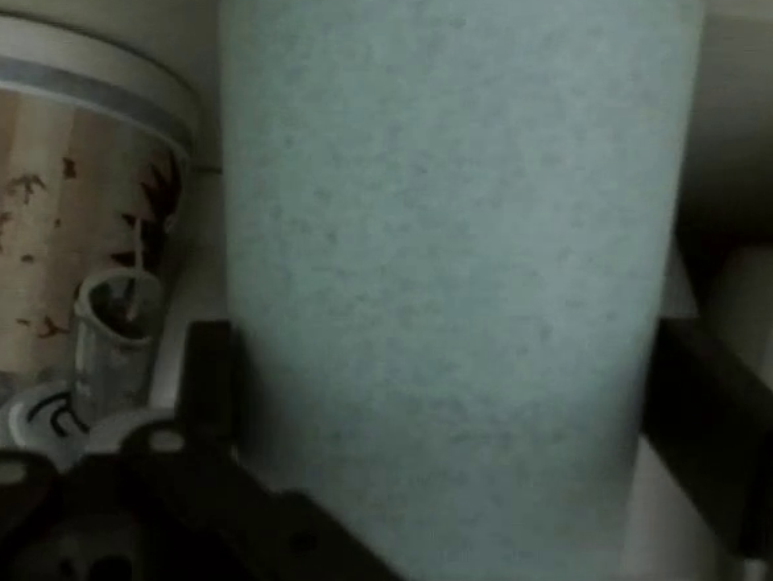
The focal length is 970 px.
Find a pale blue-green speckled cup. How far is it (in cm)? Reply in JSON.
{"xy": [461, 41], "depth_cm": 13.4}
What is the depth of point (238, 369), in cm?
15.9
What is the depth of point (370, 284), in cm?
14.0
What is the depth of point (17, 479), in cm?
11.1
